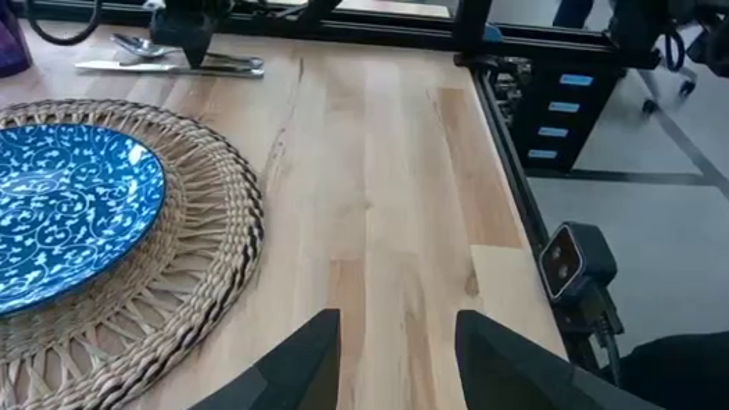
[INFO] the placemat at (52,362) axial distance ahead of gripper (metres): 0.144
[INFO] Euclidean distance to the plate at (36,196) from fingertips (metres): 0.383
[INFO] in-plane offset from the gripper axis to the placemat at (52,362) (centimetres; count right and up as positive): (-20.2, -10.4)
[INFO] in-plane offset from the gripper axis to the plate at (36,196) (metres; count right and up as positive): (-0.275, -0.025)
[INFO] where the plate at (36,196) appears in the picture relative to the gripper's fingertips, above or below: above
